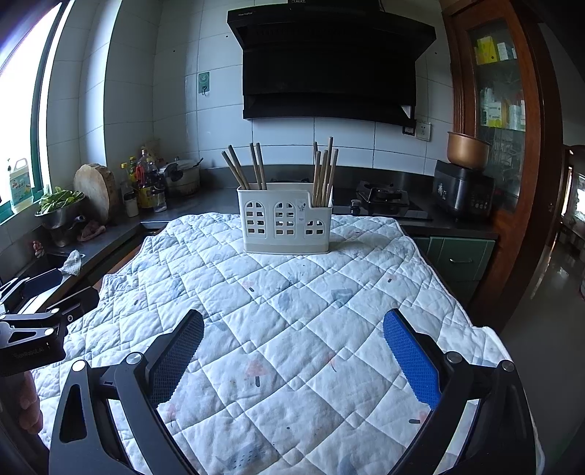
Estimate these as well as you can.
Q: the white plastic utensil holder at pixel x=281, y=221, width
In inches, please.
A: 7.4
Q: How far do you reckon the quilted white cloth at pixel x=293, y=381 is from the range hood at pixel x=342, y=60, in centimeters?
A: 123.1
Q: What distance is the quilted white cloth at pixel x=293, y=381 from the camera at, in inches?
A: 9.0
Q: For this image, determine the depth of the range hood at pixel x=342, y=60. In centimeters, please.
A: 78.6
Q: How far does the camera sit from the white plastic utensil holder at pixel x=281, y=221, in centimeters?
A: 46.2
